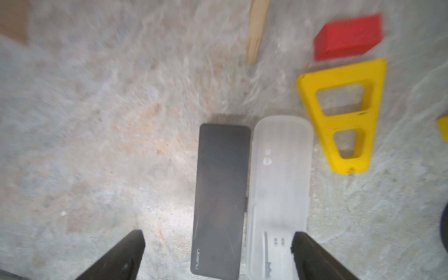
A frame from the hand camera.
1. Give the along-axis distance from the fingertip plane to the red block at 347,36. I need it in millimetres. Roughly is fine.
156 mm
2. Relative to the hand, does the red block at 347,36 fall on the left or right?
right
3. What's the lateral misalignment of the yellow block at 344,116 relative to the jaws in millimetres? Roughly is fine.
right by 157 mm
4. I'm the arm. In my wrist camera, how far is the yellow block at 344,116 above or below where I'm pointing in millimetres? Roughly is fine.
up by 34 mm
